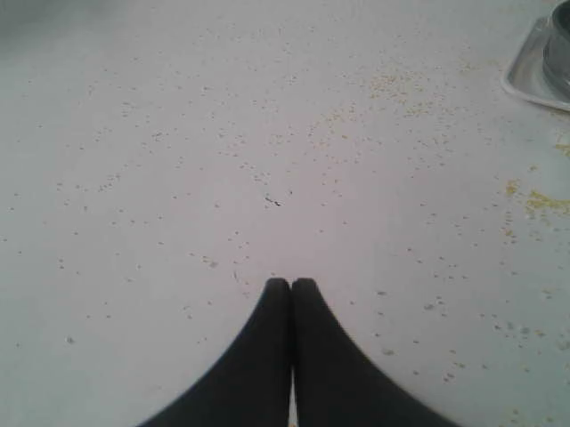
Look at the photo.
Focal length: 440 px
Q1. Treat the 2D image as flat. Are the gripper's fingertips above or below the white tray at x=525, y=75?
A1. below

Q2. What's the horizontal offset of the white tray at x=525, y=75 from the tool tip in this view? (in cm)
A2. right by 23.6 centimetres

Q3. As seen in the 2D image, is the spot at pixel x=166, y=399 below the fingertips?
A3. yes

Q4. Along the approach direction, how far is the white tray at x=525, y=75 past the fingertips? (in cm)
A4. 34.7 centimetres

